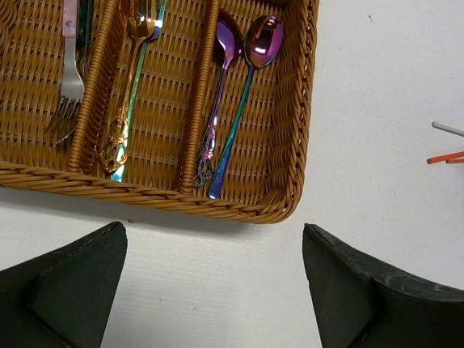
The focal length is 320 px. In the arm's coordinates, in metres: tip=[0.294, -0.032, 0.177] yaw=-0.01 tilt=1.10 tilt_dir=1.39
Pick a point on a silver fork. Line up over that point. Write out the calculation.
Silver fork: pixel (62, 123)
Going straight down, the gripper lands at: (165, 243)
Error right in the image ≈ -0.098 m
Error up in the image ≈ 0.106 m
Image right, in the arm's axes = (cos(yaw), sin(yaw)) = (cos(-0.01), sin(-0.01)) = (1.000, -0.010)
Image up, in the arm's axes = (-sin(yaw), cos(yaw)) = (0.010, 1.000)
Move = error right × image right + error up × image up = -0.098 × (1.000, -0.010) + 0.106 × (0.010, 1.000) = (-0.097, 0.107) m
Target = tip + move = (0.294, -0.032) + (-0.097, 0.107) = (0.197, 0.075) m
Length of the move = √((-0.097)² + 0.107²) = 0.144 m
Already lined up (within 0.02 m)? 0.144 ≥ 0.02, so no
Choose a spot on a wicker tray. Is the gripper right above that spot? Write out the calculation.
Wicker tray: pixel (17, 70)
Going straight down, the gripper lands at: (165, 243)
Error right in the image ≈ -0.141 m
Error up in the image ≈ 0.151 m
Image right, in the arm's axes = (cos(yaw), sin(yaw)) = (cos(-0.01), sin(-0.01)) = (1.000, -0.010)
Image up, in the arm's axes = (-sin(yaw), cos(yaw)) = (0.010, 1.000)
Move = error right × image right + error up × image up = -0.141 × (1.000, -0.010) + 0.151 × (0.010, 1.000) = (-0.139, 0.152) m
Target = tip + move = (0.294, -0.032) + (-0.139, 0.152) = (0.155, 0.120) m
Length of the move = √((-0.139)² + 0.152²) = 0.206 m
Lined up (within 0.02 m)? 0.206 ≥ 0.02, so no
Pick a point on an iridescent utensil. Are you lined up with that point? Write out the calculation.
Iridescent utensil: pixel (263, 41)
Going straight down, the gripper lands at: (165, 243)
Error right in the image ≈ 0.089 m
Error up in the image ≈ 0.210 m
Image right, in the arm's axes = (cos(yaw), sin(yaw)) = (cos(-0.01), sin(-0.01)) = (1.000, -0.010)
Image up, in the arm's axes = (-sin(yaw), cos(yaw)) = (0.010, 1.000)
Move = error right × image right + error up × image up = 0.089 × (1.000, -0.010) + 0.210 × (0.010, 1.000) = (0.091, 0.209) m
Target = tip + move = (0.294, -0.032) + (0.091, 0.209) = (0.385, 0.177) m
Length of the move = √(0.091² + 0.209²) = 0.228 m
Lined up (within 0.02 m)? 0.228 ≥ 0.02, so no
